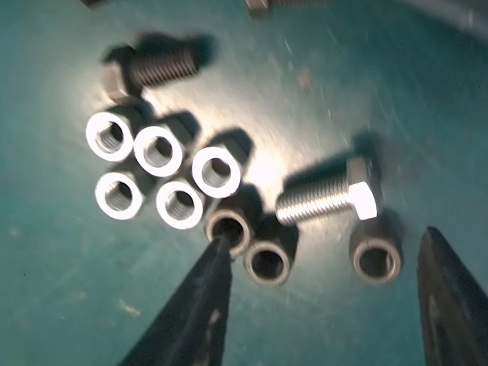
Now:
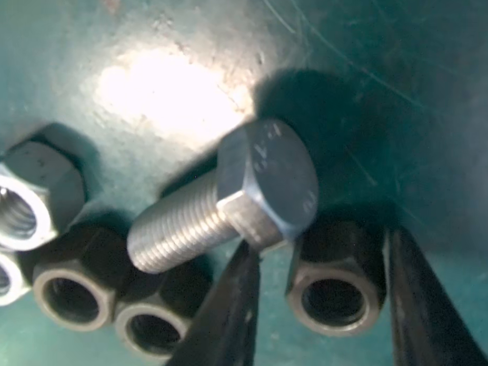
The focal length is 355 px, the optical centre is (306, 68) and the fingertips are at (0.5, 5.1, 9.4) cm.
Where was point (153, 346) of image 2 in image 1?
[260, 274]
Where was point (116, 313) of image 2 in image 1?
[251, 246]
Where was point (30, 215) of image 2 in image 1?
[220, 177]
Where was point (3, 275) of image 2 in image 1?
[188, 210]
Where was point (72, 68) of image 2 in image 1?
[267, 106]
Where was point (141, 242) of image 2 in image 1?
[287, 204]
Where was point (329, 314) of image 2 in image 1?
[370, 270]
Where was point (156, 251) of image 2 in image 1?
[295, 211]
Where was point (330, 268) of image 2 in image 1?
[382, 242]
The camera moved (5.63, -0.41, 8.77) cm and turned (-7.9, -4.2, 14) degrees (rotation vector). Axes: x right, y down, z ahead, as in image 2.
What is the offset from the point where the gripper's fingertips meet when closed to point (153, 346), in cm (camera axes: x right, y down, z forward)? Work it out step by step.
Match in image 1: (260, 274)
Lens distortion: small
Without the rotation = (260, 274) rotated by (7.9, 4.2, -14) degrees = (330, 215)
Shift in x = 330 − 153 = 177 px
Pixels from centre = 330 − 306 = 24 px
Depth = (focal length × move right − pixels from centre × move ahead) ÷ shift = (355 × 5.63 − 24 × 8.77) ÷ 177 = (1998.65 − 210.48) ÷ 177 = 1788.17 ÷ 177 = 10.1 cm
Right of the camera ≈ -4.4 cm
Down from the camera ≈ 7.4 cm
Offset = (right, down, depth) − fingertips = (-4.4, 7.4, 10.1) − (0.5, 5.1, 9.4) = (-4.9, 2.3, 0.7) cm
Would closing now pinch that exact spot? no
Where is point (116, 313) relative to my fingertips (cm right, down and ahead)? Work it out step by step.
Match in image 1: (251, 246)
Lens distortion: small
Without the rotation = (251, 246) rotated by (7.9, 4.2, -14) degrees = (316, 192)
Shift in x = 316 − 116 = 200 px
Pixels from centre = 316 − 306 = 10 px
Depth = (focal length × move right − pixels from centre × move ahead) ÷ shift = (355 × 5.63 − 10 × 8.77) ÷ 200 = (1998.65 − 87.7) ÷ 200 = 1910.95 ÷ 200 = 9.6 cm
Right of the camera ≈ -5.2 cm
Down from the camera ≈ 6.2 cm
Offset = (right, down, depth) − fingertips = (-5.2, 6.2, 9.6) − (0.5, 5.1, 9.4) = (-5.7, 1.1, 0.2) cm
Would closing now pinch that exact spot? no
